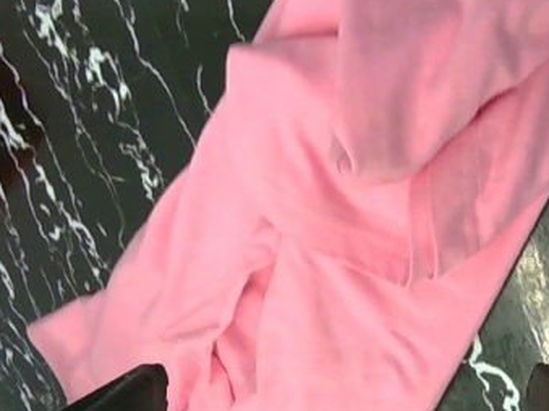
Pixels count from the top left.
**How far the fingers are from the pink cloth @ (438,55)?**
14.0 cm

